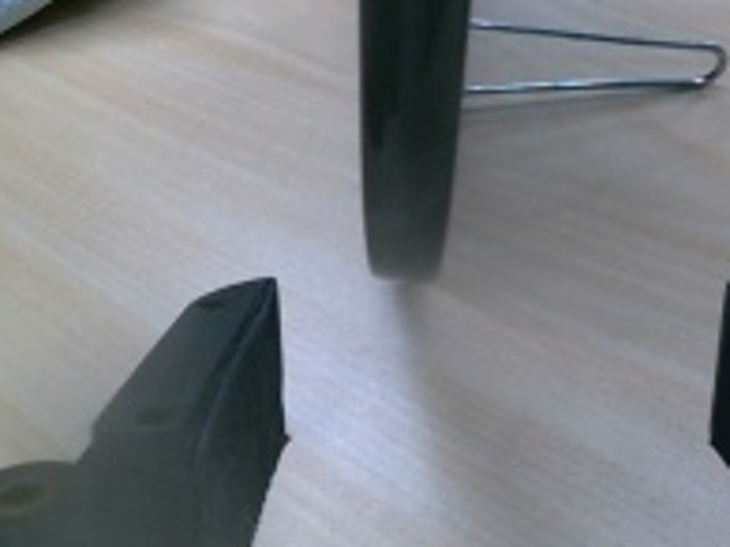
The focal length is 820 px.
The spot at pixel (136, 264) to the spot at pixel (492, 312), how far, in cm? Roughly is fine. Answer: 9 centimetres
the depth at the spot at pixel (211, 443), in cm? Roughly is fine. Answer: 7 centimetres
In this image, which is closer: the spot at pixel (365, 327) or the spot at pixel (215, 24)? Answer: The spot at pixel (365, 327)
What's the depth to the spot at pixel (492, 312), in cm? Roughly is fine. Answer: 18 centimetres
Looking at this photo, what's the depth of the spot at pixel (357, 305), in cm? Roughly is fine. Answer: 19 centimetres
Quick check: how far is the spot at pixel (215, 24) from the spot at pixel (211, 443), in cm? Roughly is fine. Answer: 21 centimetres
How far away does the spot at pixel (136, 264) sit from the point where this was shot, in cm? Roughly is fine. Answer: 21 centimetres
